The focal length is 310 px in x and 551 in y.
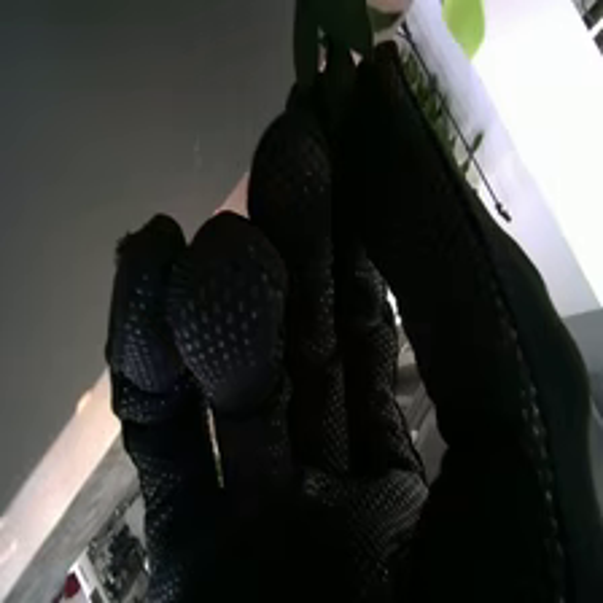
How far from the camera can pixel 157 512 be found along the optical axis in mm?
91

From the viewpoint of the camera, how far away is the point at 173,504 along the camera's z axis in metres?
0.092

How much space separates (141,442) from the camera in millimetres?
90

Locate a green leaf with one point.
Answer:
[313,41]
